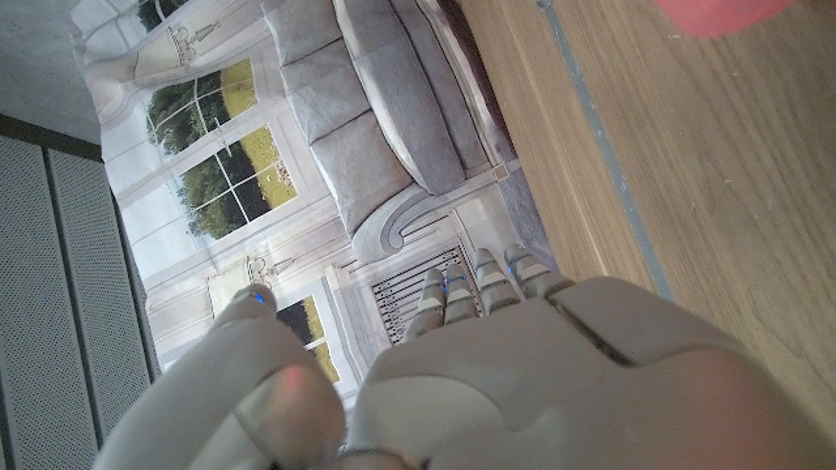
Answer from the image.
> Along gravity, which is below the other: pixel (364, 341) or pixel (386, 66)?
pixel (386, 66)
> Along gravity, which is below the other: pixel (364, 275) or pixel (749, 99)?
pixel (749, 99)
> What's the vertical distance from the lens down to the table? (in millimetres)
158 mm
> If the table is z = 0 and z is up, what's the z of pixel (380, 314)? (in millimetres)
350 mm
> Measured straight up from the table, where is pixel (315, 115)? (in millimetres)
359 mm
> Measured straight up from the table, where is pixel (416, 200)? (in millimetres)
212 mm
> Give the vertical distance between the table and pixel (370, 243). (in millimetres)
329 mm
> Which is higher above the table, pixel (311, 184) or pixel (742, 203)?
pixel (311, 184)
